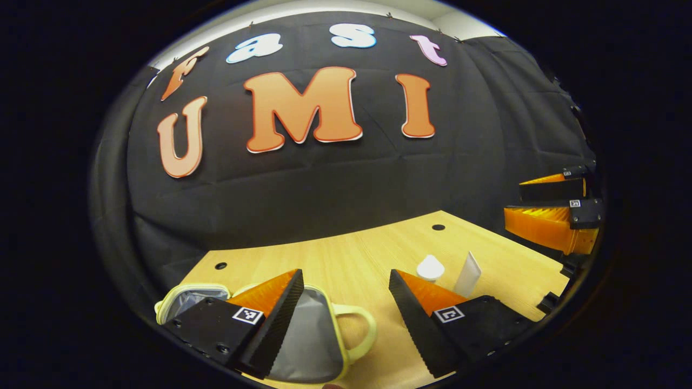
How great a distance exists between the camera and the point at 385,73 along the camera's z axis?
46.0cm

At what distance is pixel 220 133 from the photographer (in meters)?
0.44

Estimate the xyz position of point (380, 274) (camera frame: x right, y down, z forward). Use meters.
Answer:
(0.096, 0.240, 0.430)

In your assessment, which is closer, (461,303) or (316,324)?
(461,303)

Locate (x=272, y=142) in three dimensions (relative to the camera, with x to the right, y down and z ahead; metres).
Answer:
(-0.235, -0.201, 0.497)

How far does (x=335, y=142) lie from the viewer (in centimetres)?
54.1

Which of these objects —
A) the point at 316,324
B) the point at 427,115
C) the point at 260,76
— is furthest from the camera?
the point at 427,115

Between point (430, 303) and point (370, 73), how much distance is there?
2.242 feet

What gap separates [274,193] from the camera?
56.7cm

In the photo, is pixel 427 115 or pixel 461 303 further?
pixel 427 115

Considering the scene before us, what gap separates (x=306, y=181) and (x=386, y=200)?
0.31 m

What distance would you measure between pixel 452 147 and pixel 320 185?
59.2 centimetres

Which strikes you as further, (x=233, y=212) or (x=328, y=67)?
(x=233, y=212)

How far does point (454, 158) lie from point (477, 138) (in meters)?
0.22

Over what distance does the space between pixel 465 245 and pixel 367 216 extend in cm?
39.7

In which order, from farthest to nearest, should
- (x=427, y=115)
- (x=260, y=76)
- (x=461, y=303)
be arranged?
(x=427, y=115) > (x=260, y=76) > (x=461, y=303)

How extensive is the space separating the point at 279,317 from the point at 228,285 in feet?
1.71

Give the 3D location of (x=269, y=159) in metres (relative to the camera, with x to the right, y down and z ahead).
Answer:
(-0.250, -0.142, 0.518)

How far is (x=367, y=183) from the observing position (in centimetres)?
62.2

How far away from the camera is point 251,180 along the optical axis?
0.53 metres

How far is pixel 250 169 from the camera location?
0.52 meters

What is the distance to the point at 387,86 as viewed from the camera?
1.592 ft

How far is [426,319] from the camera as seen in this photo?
0.06 meters
